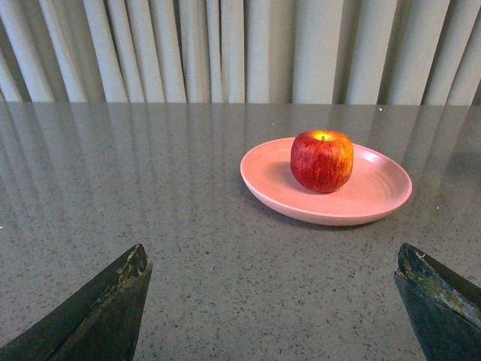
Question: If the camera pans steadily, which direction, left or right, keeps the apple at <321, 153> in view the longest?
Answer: Right.

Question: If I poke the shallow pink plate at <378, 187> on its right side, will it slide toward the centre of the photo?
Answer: Yes.

